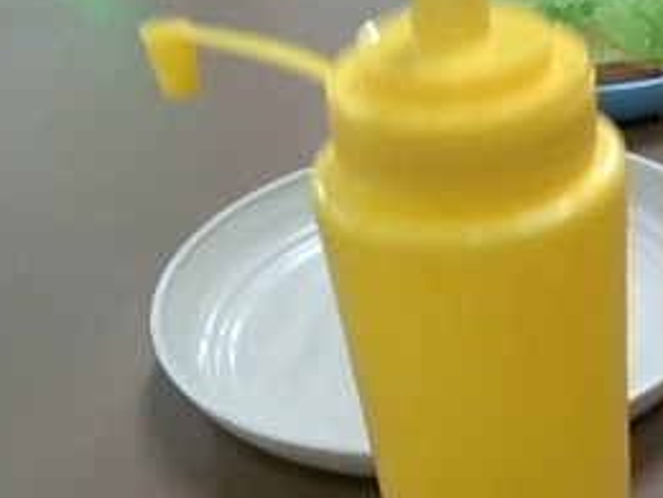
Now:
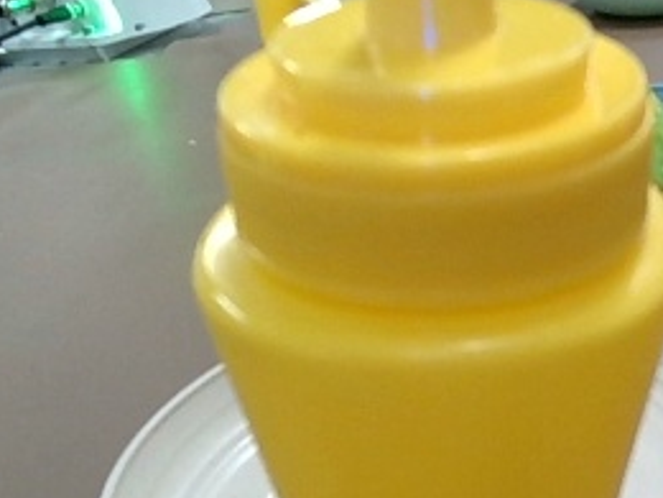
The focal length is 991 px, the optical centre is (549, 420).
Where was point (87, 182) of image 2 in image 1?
[56, 28]
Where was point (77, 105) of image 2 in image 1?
out of view
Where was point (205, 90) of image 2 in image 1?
out of view
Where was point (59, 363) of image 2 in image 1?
[64, 199]
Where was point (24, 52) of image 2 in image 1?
out of view
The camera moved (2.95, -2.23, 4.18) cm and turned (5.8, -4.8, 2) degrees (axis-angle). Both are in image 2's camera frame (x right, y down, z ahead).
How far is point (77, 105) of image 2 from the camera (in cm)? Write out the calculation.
Match in image 1: out of view, so can't triangulate
Estimated depth ≈ 82.6 cm
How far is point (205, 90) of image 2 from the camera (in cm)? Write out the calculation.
Match in image 1: out of view, so can't triangulate
Estimated depth ≈ 81.0 cm
